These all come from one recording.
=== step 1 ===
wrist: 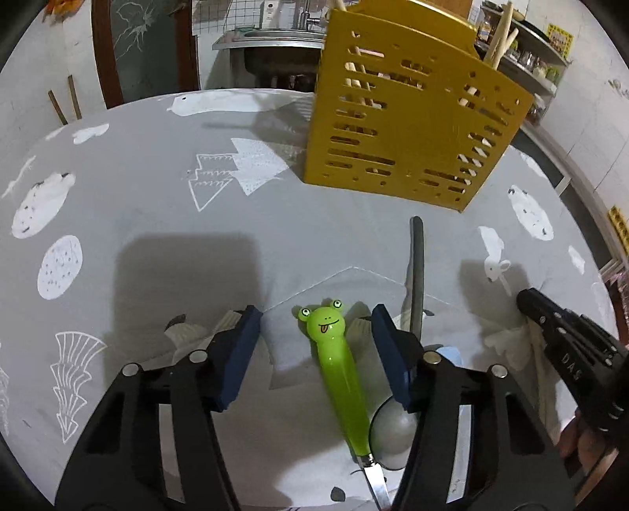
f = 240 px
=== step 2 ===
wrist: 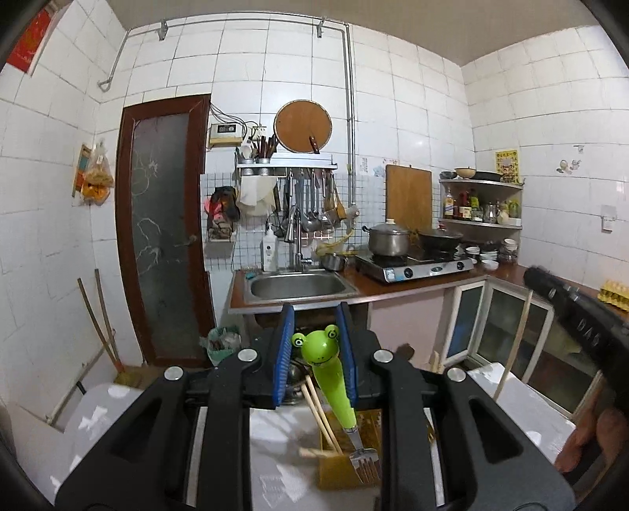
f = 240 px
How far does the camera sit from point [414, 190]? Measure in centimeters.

165.0

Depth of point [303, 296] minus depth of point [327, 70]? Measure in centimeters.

-29.7

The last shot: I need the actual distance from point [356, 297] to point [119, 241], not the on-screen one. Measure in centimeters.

150.2

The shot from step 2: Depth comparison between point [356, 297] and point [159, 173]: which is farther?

point [159, 173]

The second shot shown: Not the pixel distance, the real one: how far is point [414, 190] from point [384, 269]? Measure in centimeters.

83.9

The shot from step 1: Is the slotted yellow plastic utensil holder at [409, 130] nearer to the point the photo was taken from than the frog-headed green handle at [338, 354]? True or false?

False

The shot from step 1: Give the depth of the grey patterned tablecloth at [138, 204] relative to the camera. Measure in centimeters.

14.5

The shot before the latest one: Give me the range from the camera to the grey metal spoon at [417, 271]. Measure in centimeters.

14.8

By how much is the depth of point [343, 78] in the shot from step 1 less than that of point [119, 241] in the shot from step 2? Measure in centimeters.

110.8

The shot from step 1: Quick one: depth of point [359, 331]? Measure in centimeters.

12.2

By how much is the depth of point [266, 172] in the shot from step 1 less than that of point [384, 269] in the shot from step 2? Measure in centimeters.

96.8

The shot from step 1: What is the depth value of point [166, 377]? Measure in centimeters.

6.5

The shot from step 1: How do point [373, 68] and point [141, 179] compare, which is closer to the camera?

point [373, 68]

